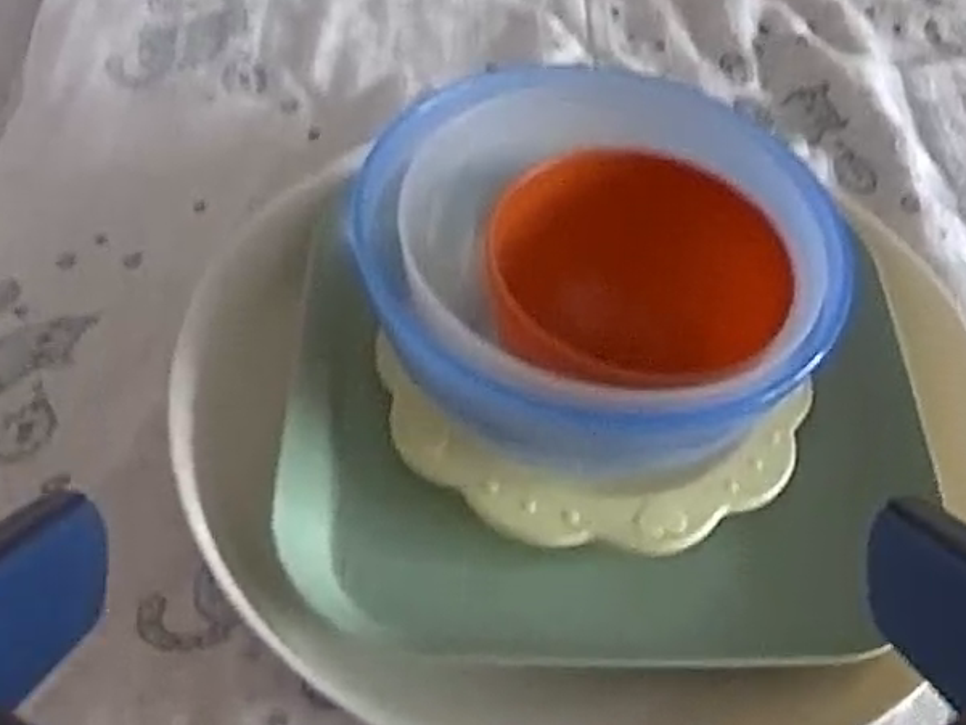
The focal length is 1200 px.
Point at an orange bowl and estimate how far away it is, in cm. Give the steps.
Location: (626, 266)
Endpoints: (484, 269), (791, 269)
Span in pixels = 791 − 484 = 307 px
Physical span ≈ 6.6 cm
Distance = focal length × physical span / span in pixels = 1200 × 6.6 / 307 = 25.8 cm
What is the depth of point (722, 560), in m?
0.238
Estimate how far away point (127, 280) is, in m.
0.301
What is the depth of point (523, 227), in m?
0.256
